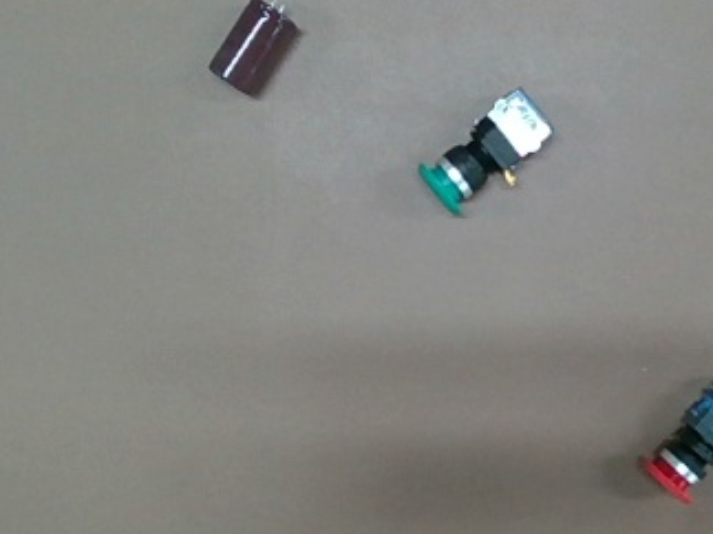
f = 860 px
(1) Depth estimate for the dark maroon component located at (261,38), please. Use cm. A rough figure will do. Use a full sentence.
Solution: The z-distance from the camera to the dark maroon component located at (261,38) is 50 centimeters.
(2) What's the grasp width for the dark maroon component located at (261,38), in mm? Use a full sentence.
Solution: The width of the dark maroon component located at (261,38) is 31 millimeters.
